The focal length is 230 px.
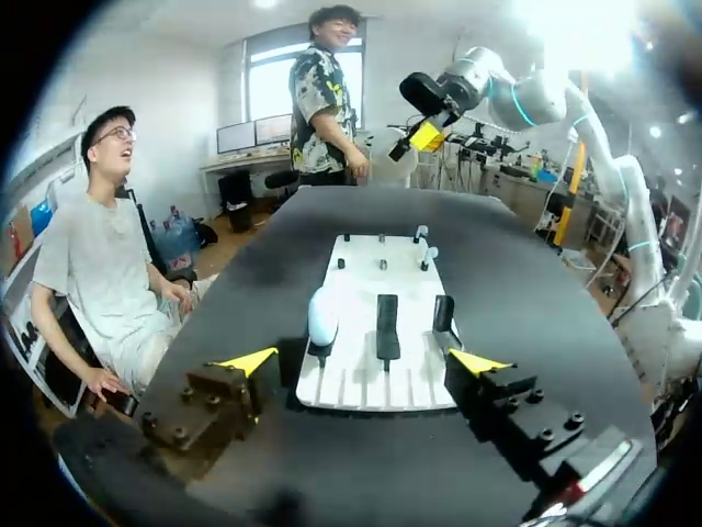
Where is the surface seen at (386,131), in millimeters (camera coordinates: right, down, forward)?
(147, -796, 1167)

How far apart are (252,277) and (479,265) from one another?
1.191ft

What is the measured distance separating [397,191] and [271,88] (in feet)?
9.174

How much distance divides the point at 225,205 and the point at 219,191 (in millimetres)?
265

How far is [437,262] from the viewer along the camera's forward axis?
35.2 cm

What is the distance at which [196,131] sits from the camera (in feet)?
5.816

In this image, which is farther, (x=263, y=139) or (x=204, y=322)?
(x=263, y=139)

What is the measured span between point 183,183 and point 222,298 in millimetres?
2468

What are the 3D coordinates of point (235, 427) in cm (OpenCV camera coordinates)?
(-4.6, 5.9, 6.0)

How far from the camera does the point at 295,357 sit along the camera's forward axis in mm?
214

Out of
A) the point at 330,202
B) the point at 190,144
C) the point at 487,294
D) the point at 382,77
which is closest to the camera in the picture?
the point at 487,294

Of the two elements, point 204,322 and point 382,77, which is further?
point 382,77

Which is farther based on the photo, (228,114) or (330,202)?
(228,114)

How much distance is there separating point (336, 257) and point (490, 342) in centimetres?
24.9

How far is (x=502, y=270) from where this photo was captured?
336 mm

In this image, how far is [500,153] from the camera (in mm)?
1450

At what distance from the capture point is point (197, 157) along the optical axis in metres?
1.924

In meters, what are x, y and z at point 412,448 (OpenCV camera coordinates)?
(0.041, 0.142, 0.138)

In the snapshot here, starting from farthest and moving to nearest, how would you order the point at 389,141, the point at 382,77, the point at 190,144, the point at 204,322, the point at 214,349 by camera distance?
the point at 382,77 → the point at 190,144 → the point at 389,141 → the point at 204,322 → the point at 214,349

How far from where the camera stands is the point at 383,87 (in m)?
2.047

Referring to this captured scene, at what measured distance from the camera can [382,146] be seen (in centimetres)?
125.3

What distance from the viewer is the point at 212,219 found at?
2394mm

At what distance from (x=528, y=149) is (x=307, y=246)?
3.055 meters
